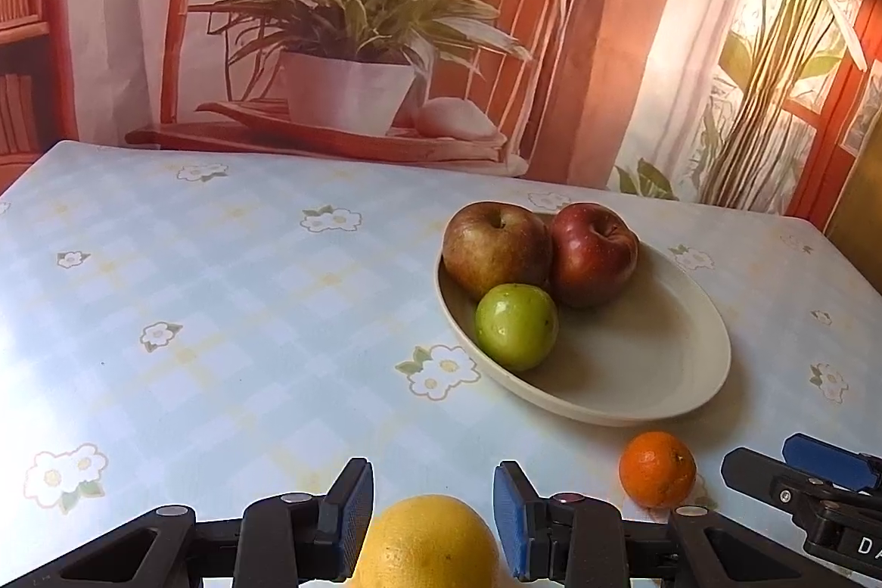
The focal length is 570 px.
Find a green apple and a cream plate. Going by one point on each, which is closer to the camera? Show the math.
Green apple: at (514, 316), depth ~ 29.1 cm
Cream plate: at (653, 354), depth ~ 34.3 cm
Compare the depths: 29.1 < 34.3
Answer: green apple
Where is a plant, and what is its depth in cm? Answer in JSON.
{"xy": [363, 5], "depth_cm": 48.8}
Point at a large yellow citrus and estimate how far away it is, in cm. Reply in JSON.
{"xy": [430, 555], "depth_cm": 17.4}
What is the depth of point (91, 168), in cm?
43.4
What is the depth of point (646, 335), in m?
0.356
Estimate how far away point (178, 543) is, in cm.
8.0
